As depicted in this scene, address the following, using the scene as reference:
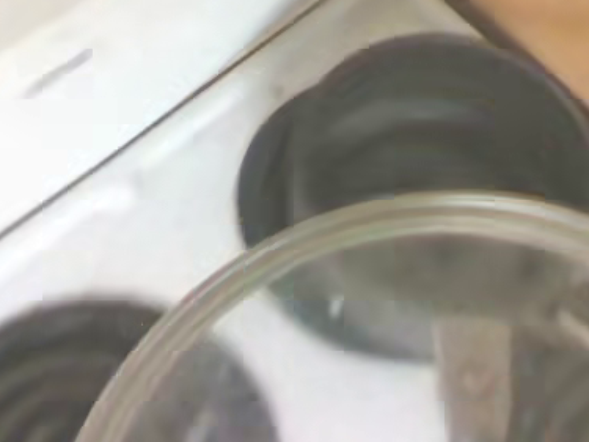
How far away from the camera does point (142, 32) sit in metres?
0.527

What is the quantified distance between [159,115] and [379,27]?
16.1 cm

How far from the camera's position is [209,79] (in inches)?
23.06

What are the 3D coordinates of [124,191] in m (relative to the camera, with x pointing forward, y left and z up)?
(0.552, 0.099, 0.018)

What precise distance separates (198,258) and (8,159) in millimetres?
118

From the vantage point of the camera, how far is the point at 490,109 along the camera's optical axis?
56.8 cm

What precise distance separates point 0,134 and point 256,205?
0.150 m

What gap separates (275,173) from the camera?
56.8cm

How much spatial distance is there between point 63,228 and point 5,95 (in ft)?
0.292

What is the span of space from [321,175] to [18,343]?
0.634ft

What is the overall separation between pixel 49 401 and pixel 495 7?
1.218ft

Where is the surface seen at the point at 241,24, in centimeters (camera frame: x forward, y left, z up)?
(57.8, 3.3, 12.2)

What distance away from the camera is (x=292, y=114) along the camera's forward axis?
58.6cm

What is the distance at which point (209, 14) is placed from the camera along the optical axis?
21.83 inches

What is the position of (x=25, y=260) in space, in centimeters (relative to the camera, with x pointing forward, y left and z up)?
(52.7, 14.9, -2.2)

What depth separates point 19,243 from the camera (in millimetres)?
530

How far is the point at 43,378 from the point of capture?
50.3 centimetres

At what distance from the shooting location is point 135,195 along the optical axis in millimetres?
553
